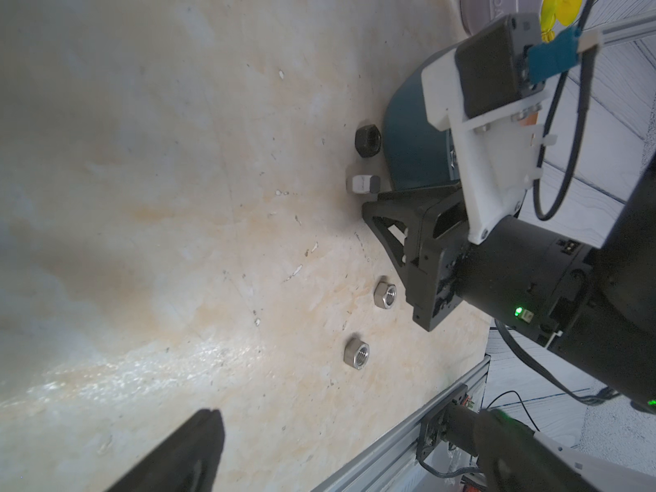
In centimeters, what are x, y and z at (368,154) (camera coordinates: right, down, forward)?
(3.4, -6.9, 22.8)

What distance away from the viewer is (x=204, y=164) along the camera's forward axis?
0.473 feet

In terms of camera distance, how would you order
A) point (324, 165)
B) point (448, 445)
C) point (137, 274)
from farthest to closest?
point (448, 445)
point (324, 165)
point (137, 274)

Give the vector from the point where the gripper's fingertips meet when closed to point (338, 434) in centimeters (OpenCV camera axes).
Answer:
(0.6, 11.8, 16.9)

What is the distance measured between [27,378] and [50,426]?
0.022 m

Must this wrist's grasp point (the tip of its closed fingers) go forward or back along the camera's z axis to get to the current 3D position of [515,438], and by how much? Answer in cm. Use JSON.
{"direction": "back", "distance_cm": 2.2}

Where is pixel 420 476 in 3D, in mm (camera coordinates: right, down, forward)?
(152, 356, 432)

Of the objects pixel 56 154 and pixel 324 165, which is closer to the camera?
pixel 56 154

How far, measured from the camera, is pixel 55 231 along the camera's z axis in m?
0.109

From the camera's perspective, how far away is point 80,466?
0.122m

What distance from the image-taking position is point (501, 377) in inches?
26.88

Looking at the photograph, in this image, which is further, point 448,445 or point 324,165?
point 448,445

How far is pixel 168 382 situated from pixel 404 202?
0.555 feet

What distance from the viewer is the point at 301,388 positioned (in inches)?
8.48

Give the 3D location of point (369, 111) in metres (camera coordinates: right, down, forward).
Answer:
(0.035, -0.103, 0.230)

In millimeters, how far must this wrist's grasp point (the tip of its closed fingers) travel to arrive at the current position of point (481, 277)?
102

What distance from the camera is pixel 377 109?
0.237m

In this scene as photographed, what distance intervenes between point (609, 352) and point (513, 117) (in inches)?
4.15

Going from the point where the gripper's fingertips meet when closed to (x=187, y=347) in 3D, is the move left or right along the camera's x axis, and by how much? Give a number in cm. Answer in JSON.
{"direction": "left", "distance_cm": 7.9}

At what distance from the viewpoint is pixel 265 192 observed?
0.171m

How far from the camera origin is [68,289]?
0.372 ft

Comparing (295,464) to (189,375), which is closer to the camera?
(189,375)

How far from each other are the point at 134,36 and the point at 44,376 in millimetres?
132

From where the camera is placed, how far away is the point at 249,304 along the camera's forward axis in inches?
6.80

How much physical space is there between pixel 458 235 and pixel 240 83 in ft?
0.449

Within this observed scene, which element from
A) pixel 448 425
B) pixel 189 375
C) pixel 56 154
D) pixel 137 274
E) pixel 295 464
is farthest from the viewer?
pixel 448 425
